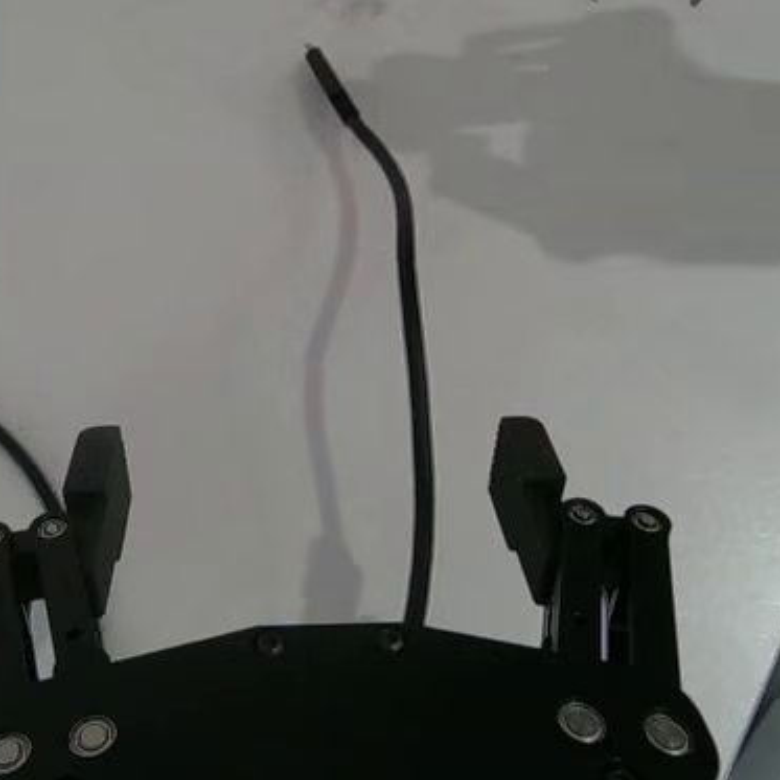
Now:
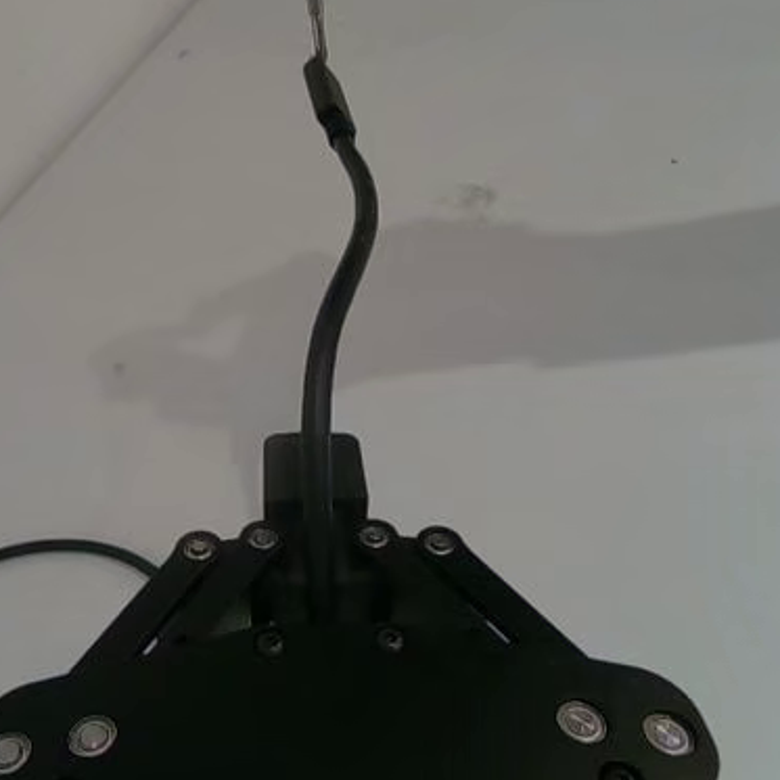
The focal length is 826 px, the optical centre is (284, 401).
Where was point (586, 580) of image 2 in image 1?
[465, 492]
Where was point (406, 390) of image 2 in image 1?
[294, 241]
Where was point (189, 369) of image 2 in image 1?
[33, 177]
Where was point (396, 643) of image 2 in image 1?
on the gripper
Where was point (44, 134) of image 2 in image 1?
out of view
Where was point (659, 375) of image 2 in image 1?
[577, 262]
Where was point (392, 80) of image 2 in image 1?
out of view
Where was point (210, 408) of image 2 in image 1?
[56, 233]
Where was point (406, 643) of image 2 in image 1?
on the gripper
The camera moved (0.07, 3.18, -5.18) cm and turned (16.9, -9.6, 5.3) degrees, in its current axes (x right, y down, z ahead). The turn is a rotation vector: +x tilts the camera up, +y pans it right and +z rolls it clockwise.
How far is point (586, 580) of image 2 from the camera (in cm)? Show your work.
Match in image 1: (465, 492)
Lens distortion: small
Without the rotation = (465, 492) rotated by (-16.9, 9.6, -5.3) degrees = (661, 741)
Disparity in y = 741 - 580 = 161 px
Pixels from centre = 741 - 401 = 340 px
Depth = (focal length * move down - pixels from centre * move ahead) / disparity = (826 * 3.18 - 340 * (-5.18)) / 161 = (2626.68 - (-1761.2)) / 161 = 4387.88 / 161 = 27.3 cm
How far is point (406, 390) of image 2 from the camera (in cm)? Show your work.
Match in image 1: (294, 241)
Lens distortion: small
Without the rotation = (294, 241) rotated by (-16.9, 9.6, -5.3) degrees = (430, 480)
Disparity in y = 480 - 390 = 90 px
Pixels from centre = 480 - 401 = 79 px
Depth = (focal length * move down - pixels from centre * move ahead) / disparity = (826 * 3.18 - 79 * (-5.18)) / 90 = (2626.68 - (-409.22)) / 90 = 3035.9 / 90 = 33.7 cm
